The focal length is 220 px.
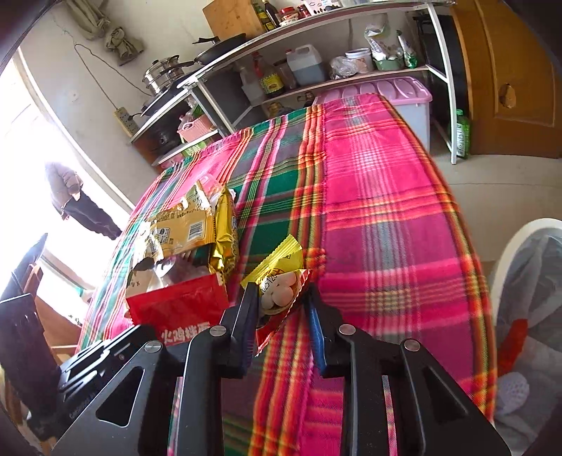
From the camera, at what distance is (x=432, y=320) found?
0.09m

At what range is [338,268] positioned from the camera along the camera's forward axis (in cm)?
14.0

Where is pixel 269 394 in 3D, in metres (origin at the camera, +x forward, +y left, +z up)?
(0.105, 0.006, -0.096)

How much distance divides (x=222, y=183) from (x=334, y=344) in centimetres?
27.7

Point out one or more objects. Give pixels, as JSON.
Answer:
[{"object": "grey liner", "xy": [527, 281]}]

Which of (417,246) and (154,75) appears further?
(154,75)

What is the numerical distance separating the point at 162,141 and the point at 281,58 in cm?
89.1

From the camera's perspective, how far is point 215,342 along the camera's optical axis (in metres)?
0.07

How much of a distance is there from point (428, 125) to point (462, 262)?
2.850ft

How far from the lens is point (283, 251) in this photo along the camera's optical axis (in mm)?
130

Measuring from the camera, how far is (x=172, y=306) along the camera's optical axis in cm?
14.7

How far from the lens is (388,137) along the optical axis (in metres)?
0.20

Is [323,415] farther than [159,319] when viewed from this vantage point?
No

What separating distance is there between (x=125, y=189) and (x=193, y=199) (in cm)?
129.0

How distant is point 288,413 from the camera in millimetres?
93

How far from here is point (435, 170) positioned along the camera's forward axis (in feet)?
0.48

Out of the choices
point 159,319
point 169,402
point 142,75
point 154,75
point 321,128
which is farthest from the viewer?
point 142,75

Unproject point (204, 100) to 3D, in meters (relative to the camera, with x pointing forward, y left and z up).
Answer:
(0.803, 0.342, 0.618)
